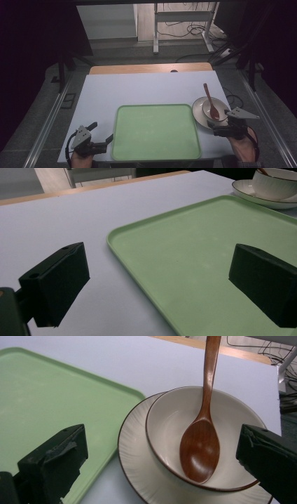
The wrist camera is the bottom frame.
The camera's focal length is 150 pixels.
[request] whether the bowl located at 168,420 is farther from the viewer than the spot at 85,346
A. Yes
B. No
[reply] B.
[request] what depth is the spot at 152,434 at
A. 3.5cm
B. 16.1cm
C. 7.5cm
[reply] B.
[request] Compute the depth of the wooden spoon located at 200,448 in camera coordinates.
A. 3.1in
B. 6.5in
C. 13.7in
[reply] B.
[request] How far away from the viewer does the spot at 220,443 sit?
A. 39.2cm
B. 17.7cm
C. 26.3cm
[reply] B.
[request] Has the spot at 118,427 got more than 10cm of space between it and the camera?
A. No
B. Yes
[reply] B.
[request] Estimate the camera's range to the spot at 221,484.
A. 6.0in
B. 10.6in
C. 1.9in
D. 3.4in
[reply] A.
